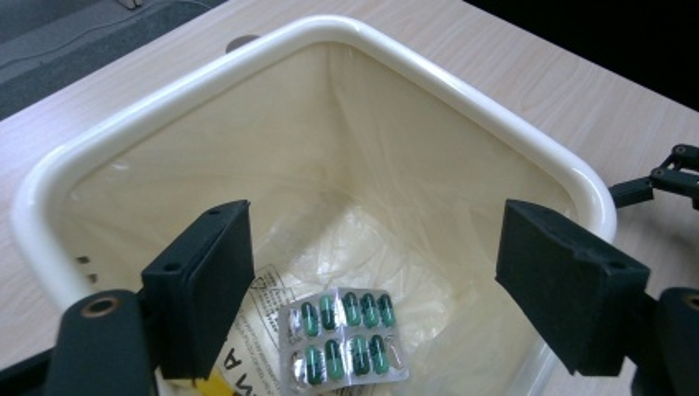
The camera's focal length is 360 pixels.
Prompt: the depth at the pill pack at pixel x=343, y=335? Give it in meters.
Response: 0.211

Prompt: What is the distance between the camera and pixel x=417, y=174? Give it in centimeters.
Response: 20.4

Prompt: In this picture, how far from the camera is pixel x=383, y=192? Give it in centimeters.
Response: 24.1

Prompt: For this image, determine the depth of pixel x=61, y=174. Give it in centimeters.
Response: 11.3

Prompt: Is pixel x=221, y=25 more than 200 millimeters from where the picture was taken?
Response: yep

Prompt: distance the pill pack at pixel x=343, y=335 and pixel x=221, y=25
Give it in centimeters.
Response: 36.1

